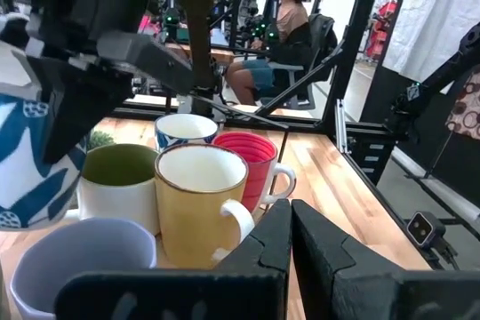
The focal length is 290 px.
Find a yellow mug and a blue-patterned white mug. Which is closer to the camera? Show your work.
Yellow mug: at (206, 220), depth ≈ 27.9 cm
Blue-patterned white mug: at (180, 128), depth ≈ 39.4 cm
Compare the depths: 27.9 < 39.4
Closer to the camera: yellow mug
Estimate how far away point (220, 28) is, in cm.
197.2
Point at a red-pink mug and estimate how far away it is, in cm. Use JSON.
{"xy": [256, 149], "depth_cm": 39.2}
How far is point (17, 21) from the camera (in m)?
0.222
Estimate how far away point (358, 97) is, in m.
3.433
